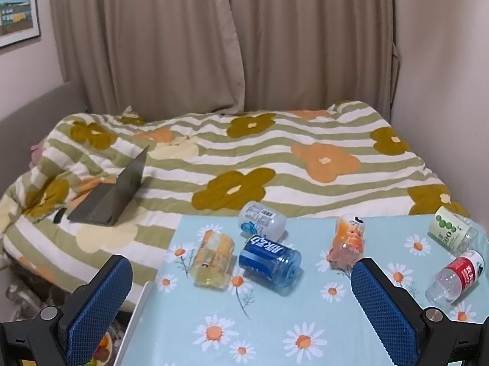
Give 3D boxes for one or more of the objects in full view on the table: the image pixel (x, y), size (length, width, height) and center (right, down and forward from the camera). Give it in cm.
blue plastic bottle: [279, 264]; [8.9, 5.1, 6.3]; [4.1, 13.8, 40.7] cm
yellow plastic bottle: [209, 269]; [8.1, 5.7, 5.7]; [-5.1, 13.4, 43.0] cm

